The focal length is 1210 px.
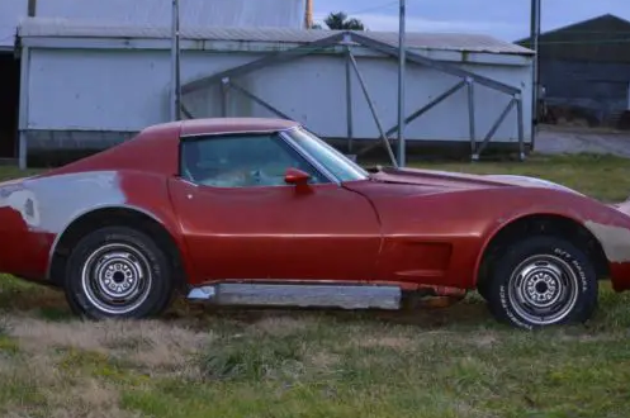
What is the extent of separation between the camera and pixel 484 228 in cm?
751

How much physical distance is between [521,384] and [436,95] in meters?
20.5

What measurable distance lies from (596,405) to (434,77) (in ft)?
68.6

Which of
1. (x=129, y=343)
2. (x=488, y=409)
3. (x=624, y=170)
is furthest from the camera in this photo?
(x=624, y=170)

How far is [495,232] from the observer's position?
752cm

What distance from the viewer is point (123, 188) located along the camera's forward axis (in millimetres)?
7755

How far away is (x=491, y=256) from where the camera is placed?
7.69 m

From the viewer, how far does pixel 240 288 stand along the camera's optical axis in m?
7.64

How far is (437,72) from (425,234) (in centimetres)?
1893

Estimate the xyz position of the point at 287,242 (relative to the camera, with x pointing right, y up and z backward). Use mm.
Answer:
(-175, -211, -7569)

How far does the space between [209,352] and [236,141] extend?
73.5 inches

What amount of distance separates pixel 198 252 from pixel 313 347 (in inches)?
46.7

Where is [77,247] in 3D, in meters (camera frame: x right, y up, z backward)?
(-1.52, -0.25, -7.75)

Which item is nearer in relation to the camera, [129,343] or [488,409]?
[488,409]

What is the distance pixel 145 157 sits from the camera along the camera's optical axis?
790 centimetres

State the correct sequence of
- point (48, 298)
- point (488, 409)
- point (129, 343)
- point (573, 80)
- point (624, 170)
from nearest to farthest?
point (488, 409)
point (129, 343)
point (48, 298)
point (624, 170)
point (573, 80)

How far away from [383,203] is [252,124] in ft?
3.68

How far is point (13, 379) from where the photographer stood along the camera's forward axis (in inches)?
232

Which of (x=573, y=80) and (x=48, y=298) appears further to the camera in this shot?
(x=573, y=80)

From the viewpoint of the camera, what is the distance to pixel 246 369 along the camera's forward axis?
620cm

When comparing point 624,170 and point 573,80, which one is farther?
point 573,80

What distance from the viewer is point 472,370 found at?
6155mm

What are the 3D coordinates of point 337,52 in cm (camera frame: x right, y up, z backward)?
(48, 327, -2517)
